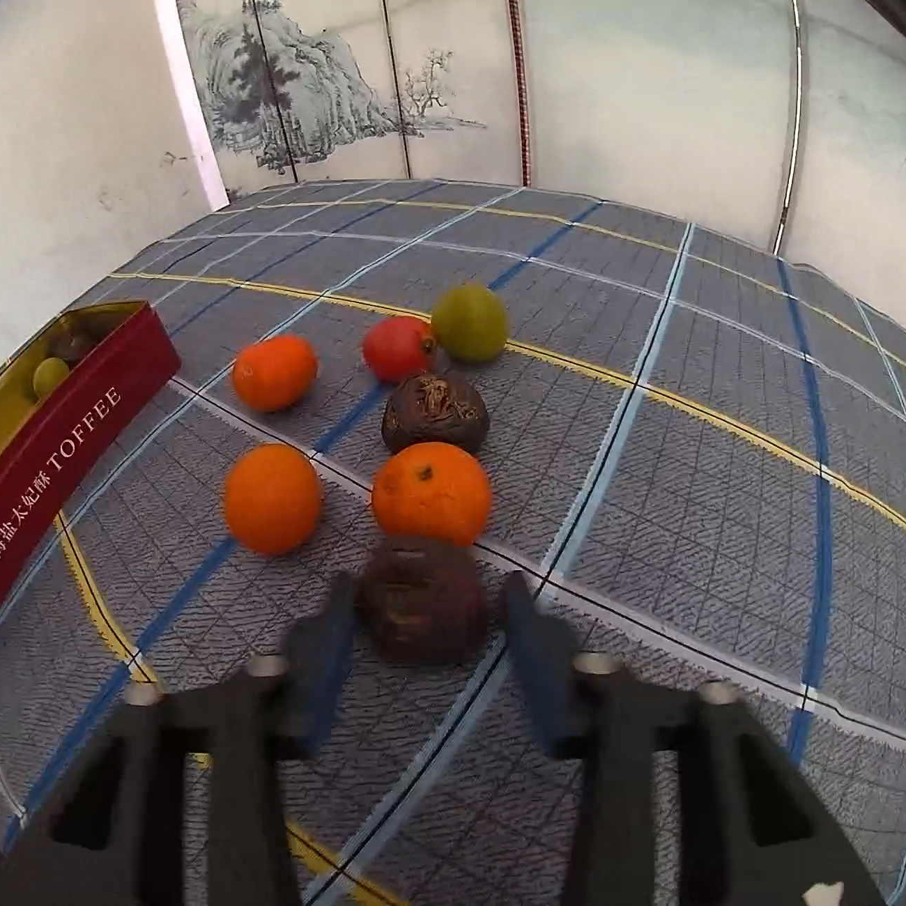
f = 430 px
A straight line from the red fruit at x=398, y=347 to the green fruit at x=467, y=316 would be 3.5 cm long.
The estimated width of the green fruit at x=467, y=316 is 3.5 cm.
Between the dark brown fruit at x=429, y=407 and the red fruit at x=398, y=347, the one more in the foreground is the dark brown fruit.
